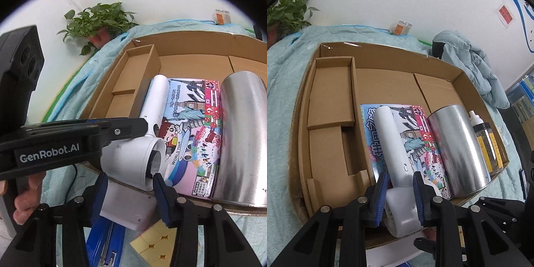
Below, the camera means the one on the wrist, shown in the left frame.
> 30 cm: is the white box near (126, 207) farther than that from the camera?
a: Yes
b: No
b
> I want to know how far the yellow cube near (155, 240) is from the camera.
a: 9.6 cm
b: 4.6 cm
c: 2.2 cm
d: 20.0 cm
a
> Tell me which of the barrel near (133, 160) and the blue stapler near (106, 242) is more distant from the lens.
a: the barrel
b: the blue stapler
b
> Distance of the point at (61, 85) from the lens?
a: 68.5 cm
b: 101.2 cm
a
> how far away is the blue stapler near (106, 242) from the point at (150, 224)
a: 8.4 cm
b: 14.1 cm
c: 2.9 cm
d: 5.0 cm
a
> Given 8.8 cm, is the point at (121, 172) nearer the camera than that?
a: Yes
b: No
b
